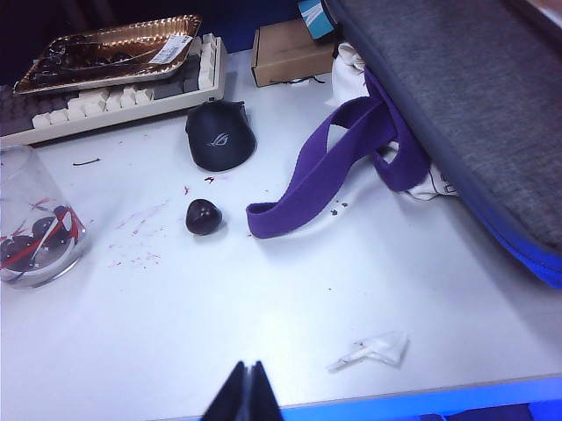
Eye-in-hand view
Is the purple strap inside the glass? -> No, it's on the table.
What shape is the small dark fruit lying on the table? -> It is round.
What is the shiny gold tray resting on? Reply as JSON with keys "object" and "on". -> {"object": "gold tray", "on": "keyboard"}
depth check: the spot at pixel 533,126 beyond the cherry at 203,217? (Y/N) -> N
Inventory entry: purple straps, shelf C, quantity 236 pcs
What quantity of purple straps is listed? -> 236 pcs
